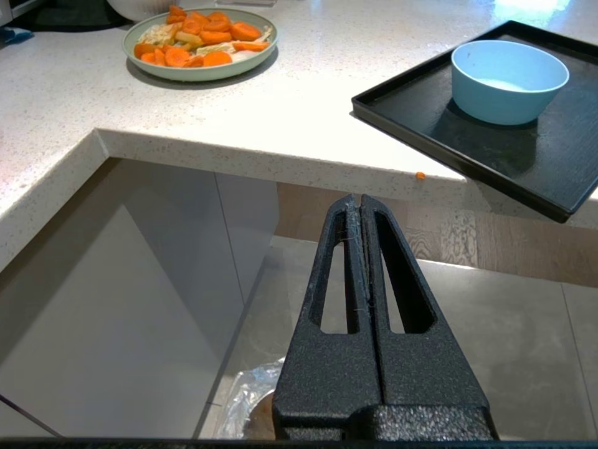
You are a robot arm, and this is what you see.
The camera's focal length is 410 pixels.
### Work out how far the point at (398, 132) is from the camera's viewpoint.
40.8 centimeters

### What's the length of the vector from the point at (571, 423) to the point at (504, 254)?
54.1 centimeters

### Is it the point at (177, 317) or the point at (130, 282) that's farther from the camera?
the point at (177, 317)

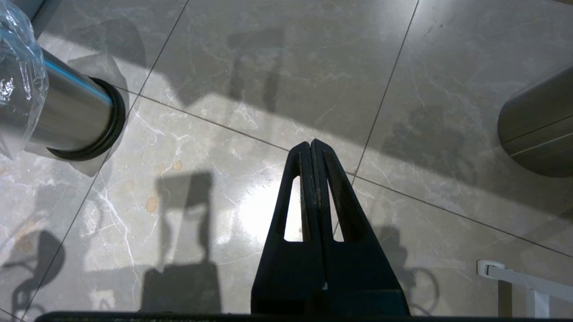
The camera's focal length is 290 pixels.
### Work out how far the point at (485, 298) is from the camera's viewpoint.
58.9 centimeters

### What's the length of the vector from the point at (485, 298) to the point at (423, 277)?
12.8 centimeters

